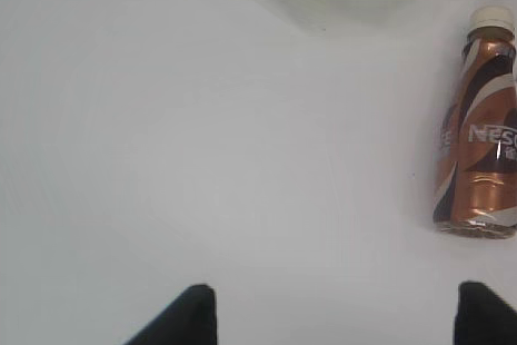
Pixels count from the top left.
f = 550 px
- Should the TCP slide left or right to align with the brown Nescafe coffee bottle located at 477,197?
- Right
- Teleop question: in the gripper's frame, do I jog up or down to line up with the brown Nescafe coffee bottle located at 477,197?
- Down
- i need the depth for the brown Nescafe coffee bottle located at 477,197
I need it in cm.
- 35.1 centimetres
